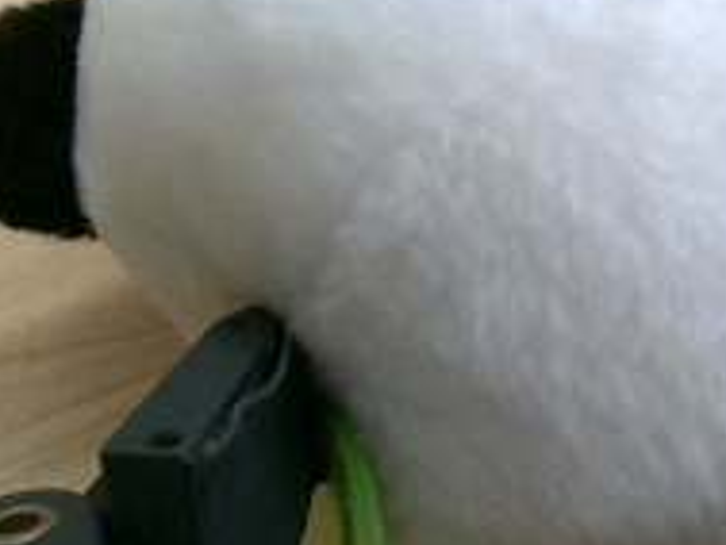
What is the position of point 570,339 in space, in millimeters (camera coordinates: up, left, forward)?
(-6, -19, 74)

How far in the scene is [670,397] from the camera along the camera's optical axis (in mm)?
72

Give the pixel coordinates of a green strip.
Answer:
(355, 535)

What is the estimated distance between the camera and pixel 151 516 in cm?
7.0

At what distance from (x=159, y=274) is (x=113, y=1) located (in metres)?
0.032

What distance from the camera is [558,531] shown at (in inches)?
3.09

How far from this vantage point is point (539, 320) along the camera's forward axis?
0.074 m

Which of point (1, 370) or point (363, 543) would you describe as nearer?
point (363, 543)

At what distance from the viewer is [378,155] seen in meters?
0.087

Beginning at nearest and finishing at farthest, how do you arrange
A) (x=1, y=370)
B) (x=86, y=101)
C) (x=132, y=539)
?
(x=132, y=539) → (x=86, y=101) → (x=1, y=370)

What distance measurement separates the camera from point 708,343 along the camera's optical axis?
7.1 cm

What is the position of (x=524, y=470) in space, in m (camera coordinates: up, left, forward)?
(-0.019, -0.016, 0.078)

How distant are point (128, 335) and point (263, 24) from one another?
9.5cm

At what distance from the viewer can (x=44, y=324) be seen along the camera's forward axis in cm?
16.4

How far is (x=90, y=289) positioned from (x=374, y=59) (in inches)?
4.26

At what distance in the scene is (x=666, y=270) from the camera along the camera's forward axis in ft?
0.233

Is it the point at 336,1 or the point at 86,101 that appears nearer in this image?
the point at 336,1

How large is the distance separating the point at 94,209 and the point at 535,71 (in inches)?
2.34
